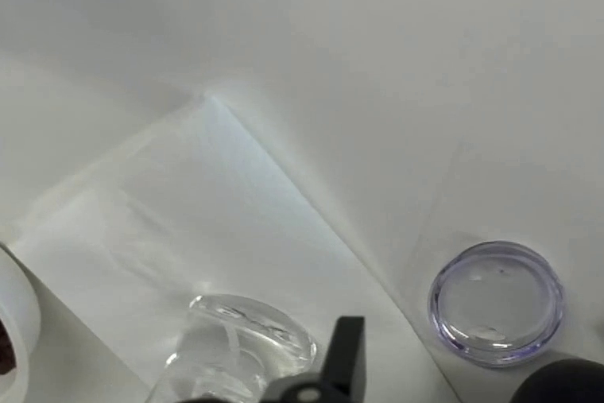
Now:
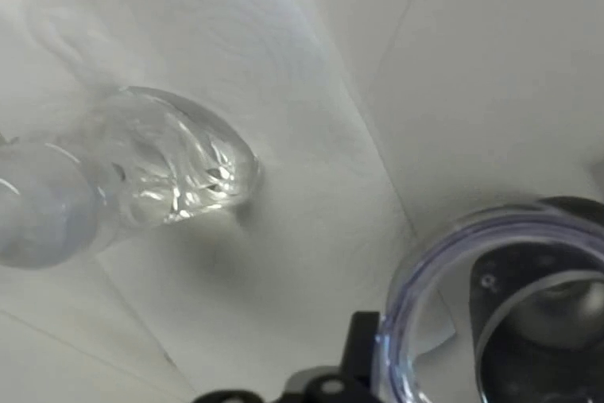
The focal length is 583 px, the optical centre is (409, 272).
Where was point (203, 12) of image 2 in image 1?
[258, 240]
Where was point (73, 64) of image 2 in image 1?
[153, 282]
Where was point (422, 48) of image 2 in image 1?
[443, 253]
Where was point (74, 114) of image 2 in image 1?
[157, 317]
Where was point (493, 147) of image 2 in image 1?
[511, 320]
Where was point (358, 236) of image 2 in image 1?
[402, 391]
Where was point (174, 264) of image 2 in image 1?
out of view
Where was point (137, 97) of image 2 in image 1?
[210, 310]
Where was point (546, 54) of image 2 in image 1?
[548, 251]
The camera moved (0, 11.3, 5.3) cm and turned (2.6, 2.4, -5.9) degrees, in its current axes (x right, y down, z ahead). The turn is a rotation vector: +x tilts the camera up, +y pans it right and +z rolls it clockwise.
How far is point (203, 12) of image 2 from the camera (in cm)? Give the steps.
In image 1: (258, 240)
Lens distortion: small
Corrected for the turn = (258, 240) rotated by (-2.6, -2.4, 5.9) degrees = (235, 249)
Disparity in y = 249 − 12 = 237 px
Pixels from centre = 249 − 272 = -23 px
Depth = (focal length × move down − pixels from centre × move ahead) / disparity = (583 × 11.3 − (-23) × 5.3) / 237 = (6587.9 − (-121.9)) / 237 = 6709.8 / 237 = 28.3 cm
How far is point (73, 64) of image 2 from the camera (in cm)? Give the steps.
In image 1: (153, 282)
Lens distortion: small
Corrected for the turn = (153, 282) rotated by (-2.6, -2.4, 5.9) degrees = (122, 281)
Disparity in y = 281 − 64 = 217 px
Pixels from centre = 281 − 272 = 9 px
Depth = (focal length × move down − pixels from centre × move ahead) / disparity = (583 × 11.3 − 9 × 5.3) / 217 = (6587.9 − 47.7) / 217 = 6540.2 / 217 = 30.1 cm
